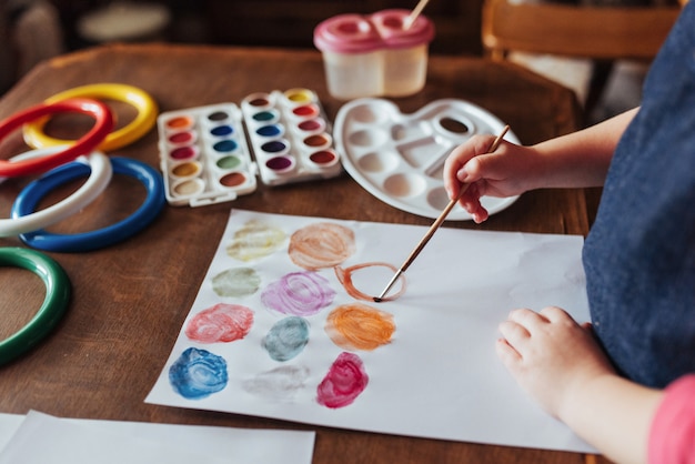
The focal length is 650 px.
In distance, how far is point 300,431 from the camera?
0.50 meters

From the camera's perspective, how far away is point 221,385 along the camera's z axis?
54 centimetres

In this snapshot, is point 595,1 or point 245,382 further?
point 595,1

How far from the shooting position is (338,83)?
90cm

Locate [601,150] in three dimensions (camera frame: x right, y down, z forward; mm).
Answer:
(261, -84, 668)

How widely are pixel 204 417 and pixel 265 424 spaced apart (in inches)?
2.0

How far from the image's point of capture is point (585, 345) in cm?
53

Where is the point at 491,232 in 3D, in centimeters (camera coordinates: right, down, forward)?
(15, 0, 69)

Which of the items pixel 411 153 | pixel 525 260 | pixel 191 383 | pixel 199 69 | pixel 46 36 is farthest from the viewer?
pixel 46 36

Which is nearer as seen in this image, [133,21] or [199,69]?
[199,69]

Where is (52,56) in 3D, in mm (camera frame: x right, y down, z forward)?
(-795, -474, 1750)

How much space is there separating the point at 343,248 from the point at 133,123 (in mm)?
366

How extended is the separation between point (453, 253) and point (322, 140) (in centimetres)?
25

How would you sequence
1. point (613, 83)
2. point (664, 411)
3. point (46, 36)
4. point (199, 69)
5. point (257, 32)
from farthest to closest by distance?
point (257, 32), point (46, 36), point (613, 83), point (199, 69), point (664, 411)

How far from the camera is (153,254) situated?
0.67m

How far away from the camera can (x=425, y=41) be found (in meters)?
0.87

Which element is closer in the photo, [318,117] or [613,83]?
[318,117]

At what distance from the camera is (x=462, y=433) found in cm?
50

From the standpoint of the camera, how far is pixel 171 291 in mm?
631

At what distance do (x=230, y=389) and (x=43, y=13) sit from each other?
60.6 inches

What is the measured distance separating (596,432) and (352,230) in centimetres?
32

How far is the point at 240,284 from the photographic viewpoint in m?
0.64

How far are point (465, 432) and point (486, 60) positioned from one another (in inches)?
25.5
